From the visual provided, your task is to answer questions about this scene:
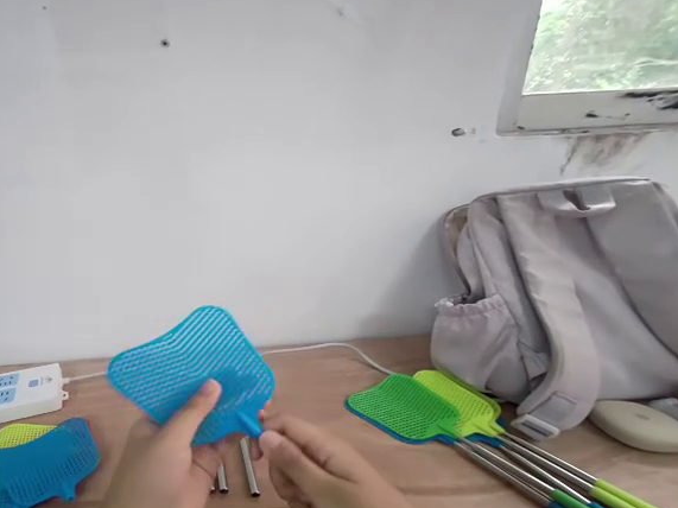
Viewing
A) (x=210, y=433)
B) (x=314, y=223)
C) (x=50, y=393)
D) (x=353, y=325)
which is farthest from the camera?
(x=353, y=325)

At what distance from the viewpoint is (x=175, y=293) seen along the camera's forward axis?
0.557 m

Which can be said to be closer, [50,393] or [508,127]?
[50,393]

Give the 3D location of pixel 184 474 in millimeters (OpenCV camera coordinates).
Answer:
(-86, 170, 204)

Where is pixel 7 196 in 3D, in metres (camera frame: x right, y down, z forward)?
(-0.442, -0.108, 0.403)

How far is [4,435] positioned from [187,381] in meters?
0.362

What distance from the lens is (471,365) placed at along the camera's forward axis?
0.579 m

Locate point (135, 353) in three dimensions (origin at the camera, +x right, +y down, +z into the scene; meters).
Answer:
(-0.136, 0.092, 0.232)

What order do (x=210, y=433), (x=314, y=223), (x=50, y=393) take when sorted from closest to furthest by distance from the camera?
(x=210, y=433) → (x=50, y=393) → (x=314, y=223)

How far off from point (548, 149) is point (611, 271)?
0.819 feet

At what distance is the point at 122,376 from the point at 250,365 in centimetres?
9.2

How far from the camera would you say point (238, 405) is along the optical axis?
258mm

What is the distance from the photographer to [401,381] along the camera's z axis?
1.885ft

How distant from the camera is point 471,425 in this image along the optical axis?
1.719 ft

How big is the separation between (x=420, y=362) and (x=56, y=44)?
75.5 centimetres

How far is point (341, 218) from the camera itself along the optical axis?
0.633 meters

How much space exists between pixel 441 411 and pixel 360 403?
90mm

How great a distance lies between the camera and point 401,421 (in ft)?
1.677

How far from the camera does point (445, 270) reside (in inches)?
29.41

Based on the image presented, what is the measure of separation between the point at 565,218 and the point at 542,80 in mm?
297

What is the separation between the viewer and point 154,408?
0.737ft

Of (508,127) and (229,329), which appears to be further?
(508,127)

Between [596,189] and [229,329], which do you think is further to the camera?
[596,189]
